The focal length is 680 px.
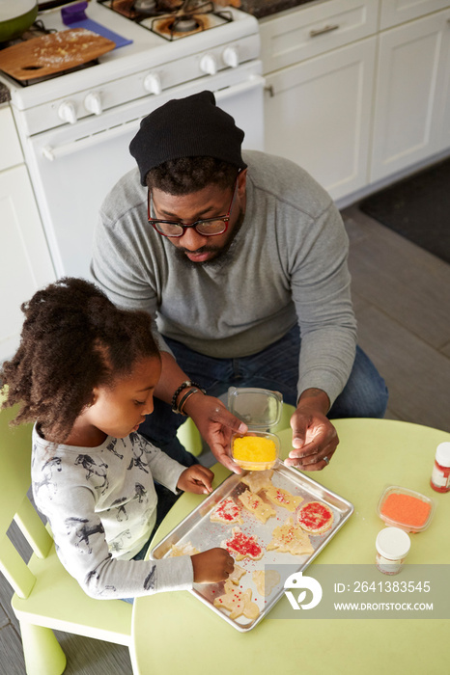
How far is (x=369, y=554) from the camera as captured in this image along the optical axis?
3.65 ft

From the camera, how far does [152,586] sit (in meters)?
1.07

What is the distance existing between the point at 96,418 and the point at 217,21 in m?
1.50

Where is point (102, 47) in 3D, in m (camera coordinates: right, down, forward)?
(-0.35, -0.83, 1.93)

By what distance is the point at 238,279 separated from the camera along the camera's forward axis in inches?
61.6

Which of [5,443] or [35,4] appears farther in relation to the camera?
[35,4]

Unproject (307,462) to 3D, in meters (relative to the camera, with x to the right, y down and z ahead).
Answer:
(0.15, 0.22, 1.20)

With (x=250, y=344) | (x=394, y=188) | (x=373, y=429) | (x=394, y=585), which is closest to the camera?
(x=394, y=585)

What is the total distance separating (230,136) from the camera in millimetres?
1305

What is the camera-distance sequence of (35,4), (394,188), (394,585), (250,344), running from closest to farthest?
(394,585) → (250,344) → (35,4) → (394,188)

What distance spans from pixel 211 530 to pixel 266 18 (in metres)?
1.71

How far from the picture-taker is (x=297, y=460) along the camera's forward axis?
1198mm

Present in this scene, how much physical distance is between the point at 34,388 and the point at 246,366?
764mm

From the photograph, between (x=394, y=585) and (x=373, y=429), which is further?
(x=373, y=429)

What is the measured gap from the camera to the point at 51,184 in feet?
6.58

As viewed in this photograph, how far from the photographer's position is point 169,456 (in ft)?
4.88

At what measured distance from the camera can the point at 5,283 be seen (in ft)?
7.11

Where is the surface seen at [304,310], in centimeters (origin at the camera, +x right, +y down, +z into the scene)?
(19, -6, 158)

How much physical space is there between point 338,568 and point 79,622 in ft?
1.59

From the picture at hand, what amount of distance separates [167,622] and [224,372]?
30.4 inches

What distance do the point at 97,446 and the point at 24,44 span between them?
1.38 meters

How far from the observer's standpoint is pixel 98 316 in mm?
1102

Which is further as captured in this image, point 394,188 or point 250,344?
point 394,188
